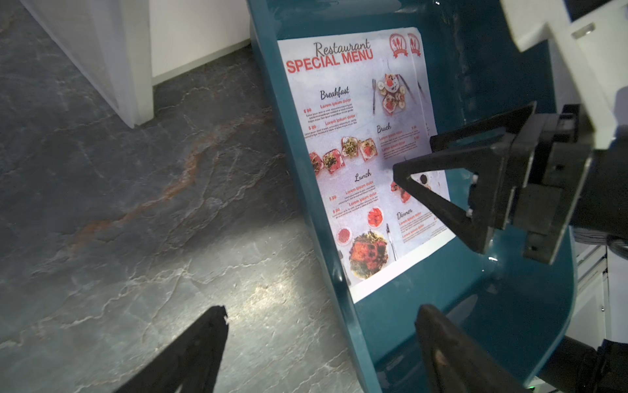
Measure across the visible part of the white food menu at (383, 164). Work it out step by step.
True size ≈ 20.7 cm
Edge pixels: (347, 34), (411, 266)
Size in the image = √((411 − 347)² + (266 − 34)²) = 241 px
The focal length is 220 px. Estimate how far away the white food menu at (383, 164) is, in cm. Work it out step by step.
Distance = focal length × true size ÷ size in the image = 220 × 20.7 ÷ 241 = 18.9 cm
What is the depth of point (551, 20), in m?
0.103
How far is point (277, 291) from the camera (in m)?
0.175
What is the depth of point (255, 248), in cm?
16.7
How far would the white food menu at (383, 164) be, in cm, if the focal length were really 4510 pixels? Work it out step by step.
Distance = focal length × true size ÷ size in the image = 4510 × 20.7 ÷ 241 = 387.4 cm
